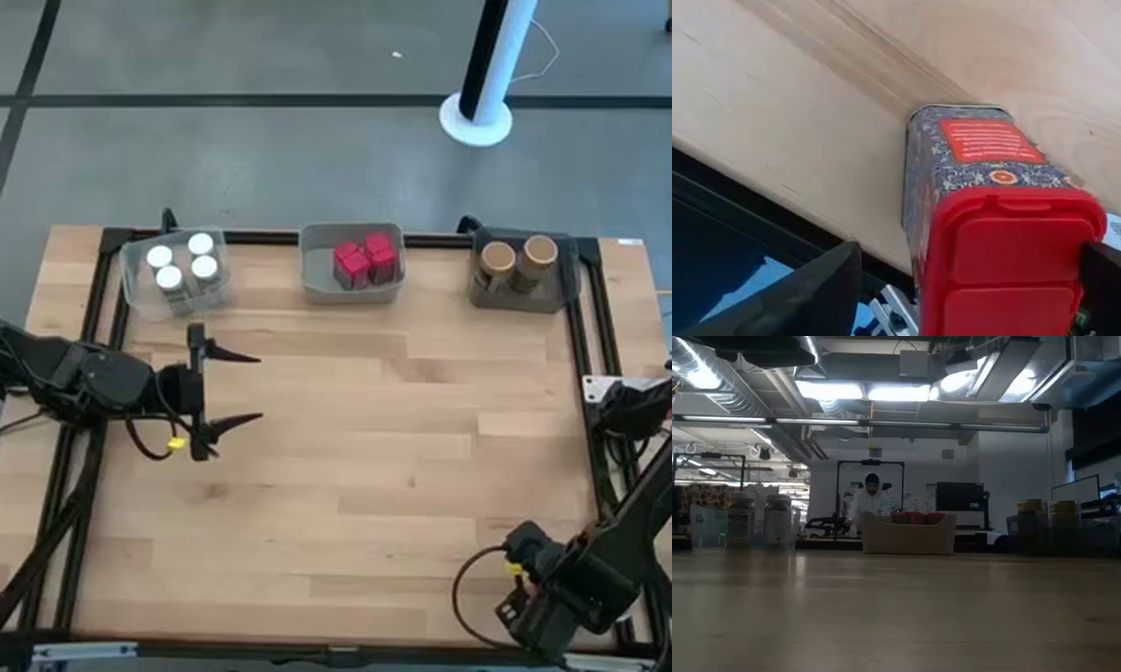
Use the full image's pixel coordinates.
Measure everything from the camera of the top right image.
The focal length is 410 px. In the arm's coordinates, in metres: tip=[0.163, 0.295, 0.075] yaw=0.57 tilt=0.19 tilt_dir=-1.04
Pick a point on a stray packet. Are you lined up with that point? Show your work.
Stray packet: at (997, 245)
Where the gripper would land: (981, 260)
Error right in the image ≈ 0.004 m
Error up in the image ≈ 0.006 m
Image right, in the arm's axes = (cos(yaw), sin(yaw)) = (cos(0.57), sin(0.57)) = (0.842, 0.540)
Image up, in the arm's axes = (-sin(yaw), cos(yaw)) = (-0.540, 0.842)
Move = error right × image right + error up × image up = 0.004 × (0.842, 0.540) + 0.006 × (-0.540, 0.842) = (0.000, 0.007) m
Goal = tip + move = (0.163, 0.295) + (0.000, 0.007) = (0.163, 0.302) m
Distance to move = √(0.000² + 0.007²) = 0.007 m
Lined up (within 0.02 m)? 0.007 < 0.02, so yes
